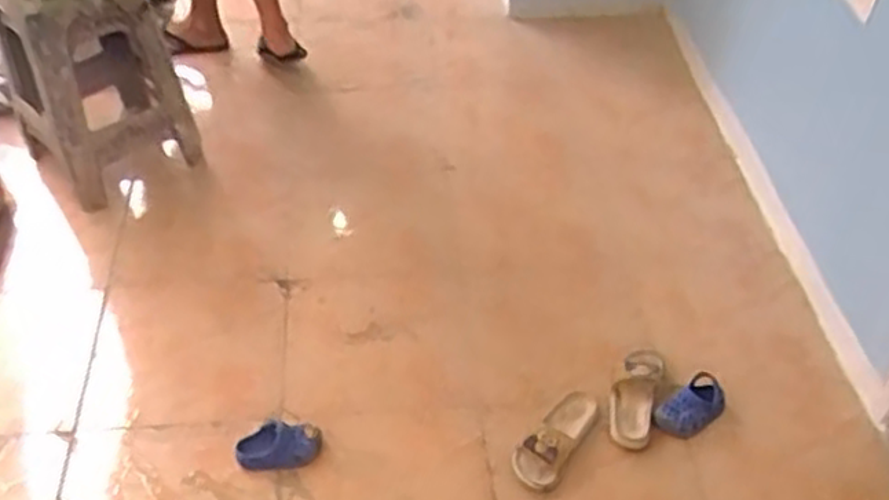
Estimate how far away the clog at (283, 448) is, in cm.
169.0
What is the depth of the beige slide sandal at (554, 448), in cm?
171.7
